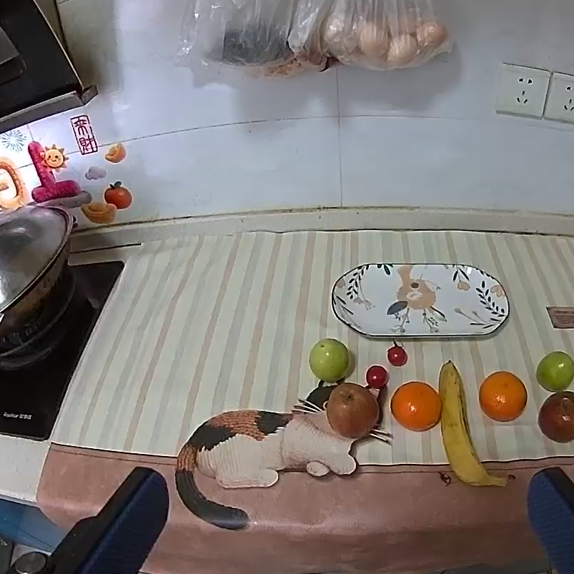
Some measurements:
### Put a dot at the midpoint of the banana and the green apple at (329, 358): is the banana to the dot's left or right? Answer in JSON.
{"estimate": "right"}

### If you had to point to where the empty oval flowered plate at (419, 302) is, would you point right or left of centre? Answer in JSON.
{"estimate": "right"}

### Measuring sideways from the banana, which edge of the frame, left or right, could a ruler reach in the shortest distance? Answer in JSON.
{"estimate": "right"}

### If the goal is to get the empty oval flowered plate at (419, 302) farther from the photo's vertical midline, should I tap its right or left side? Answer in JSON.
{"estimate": "left"}

